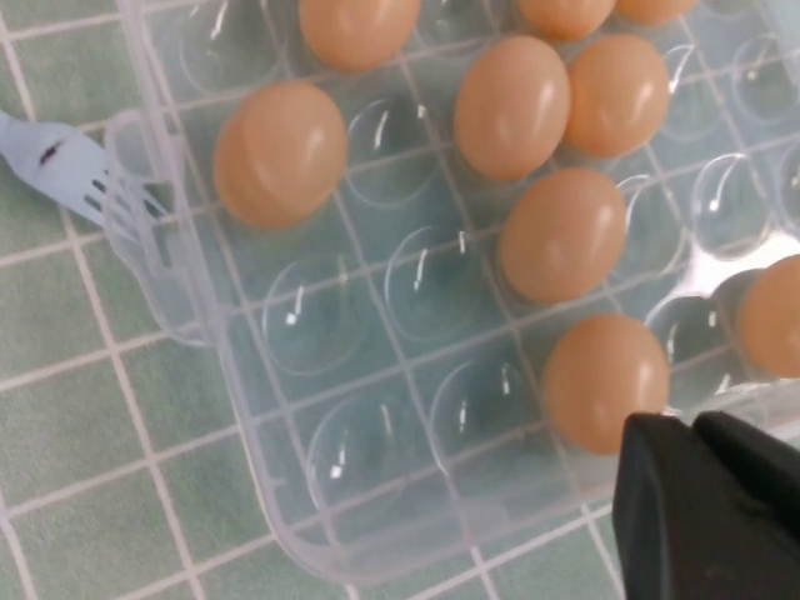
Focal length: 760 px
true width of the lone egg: 4 cm
